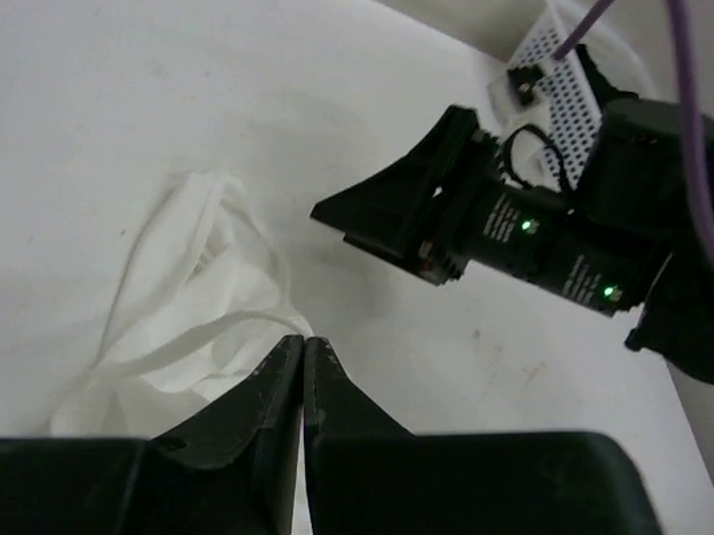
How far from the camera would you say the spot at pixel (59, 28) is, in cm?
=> 36.5
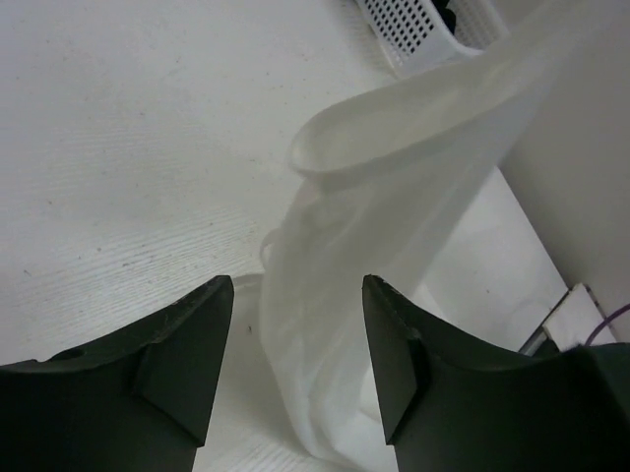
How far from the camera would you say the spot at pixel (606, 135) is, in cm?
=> 58.6
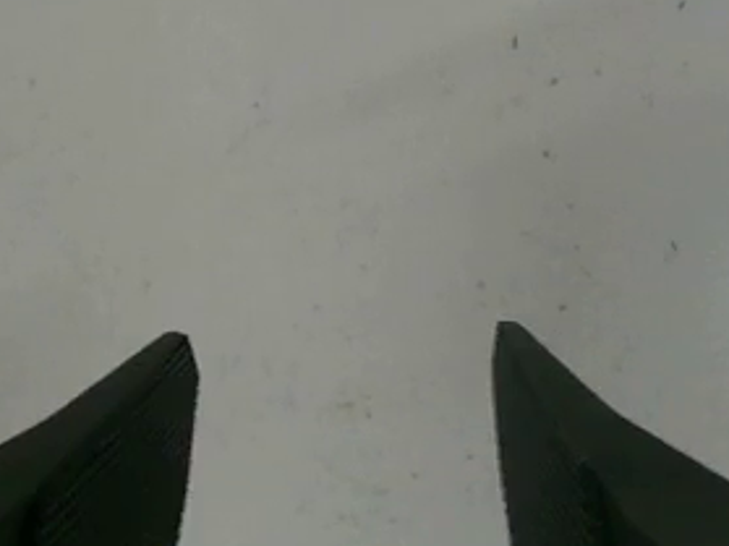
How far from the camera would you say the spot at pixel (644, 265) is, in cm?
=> 28.1
